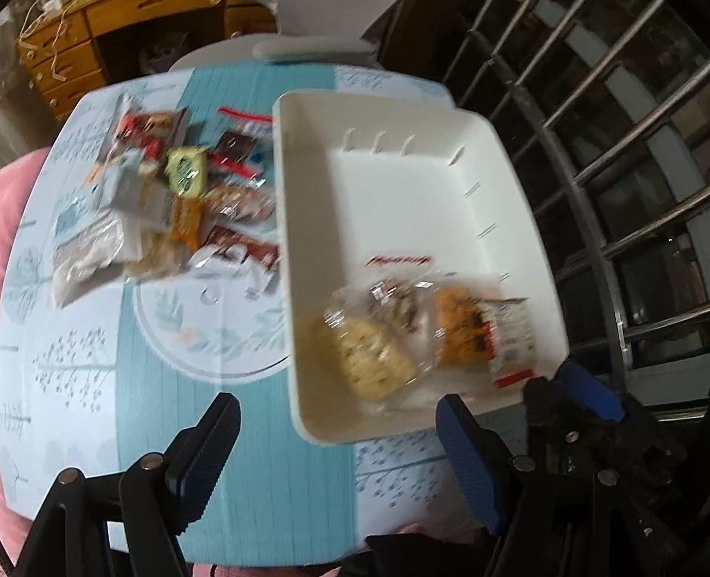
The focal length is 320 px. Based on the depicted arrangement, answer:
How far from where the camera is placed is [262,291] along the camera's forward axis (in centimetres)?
29.4

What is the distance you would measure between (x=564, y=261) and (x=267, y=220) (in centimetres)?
44.5

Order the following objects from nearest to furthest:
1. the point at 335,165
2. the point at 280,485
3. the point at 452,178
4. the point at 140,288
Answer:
1. the point at 280,485
2. the point at 140,288
3. the point at 335,165
4. the point at 452,178

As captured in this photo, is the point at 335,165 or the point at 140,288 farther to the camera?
the point at 335,165

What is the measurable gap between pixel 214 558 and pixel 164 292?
0.272m

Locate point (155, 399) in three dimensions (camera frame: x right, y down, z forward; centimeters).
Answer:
(-18.5, 10.0, 24.0)

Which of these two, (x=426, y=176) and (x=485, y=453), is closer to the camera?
(x=485, y=453)

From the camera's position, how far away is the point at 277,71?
41.0 cm

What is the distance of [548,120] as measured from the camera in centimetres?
40.9

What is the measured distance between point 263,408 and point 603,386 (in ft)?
0.905

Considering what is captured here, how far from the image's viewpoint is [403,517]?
0.253m

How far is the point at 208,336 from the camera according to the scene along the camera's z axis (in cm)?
27.1

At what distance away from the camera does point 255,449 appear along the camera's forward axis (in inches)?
9.75

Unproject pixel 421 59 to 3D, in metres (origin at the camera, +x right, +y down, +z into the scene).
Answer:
(0.204, -0.674, 0.741)

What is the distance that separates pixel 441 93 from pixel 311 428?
555mm

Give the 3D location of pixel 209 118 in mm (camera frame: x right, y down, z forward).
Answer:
(-191, -236, 353)

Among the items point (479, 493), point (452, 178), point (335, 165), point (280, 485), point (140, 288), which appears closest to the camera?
point (479, 493)

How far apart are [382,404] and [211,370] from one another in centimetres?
16.2

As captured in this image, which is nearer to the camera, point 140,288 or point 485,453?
point 485,453

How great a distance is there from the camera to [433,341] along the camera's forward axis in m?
0.279

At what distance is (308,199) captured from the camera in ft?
1.099

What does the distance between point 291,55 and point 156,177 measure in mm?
301

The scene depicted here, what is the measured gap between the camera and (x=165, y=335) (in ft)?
0.857
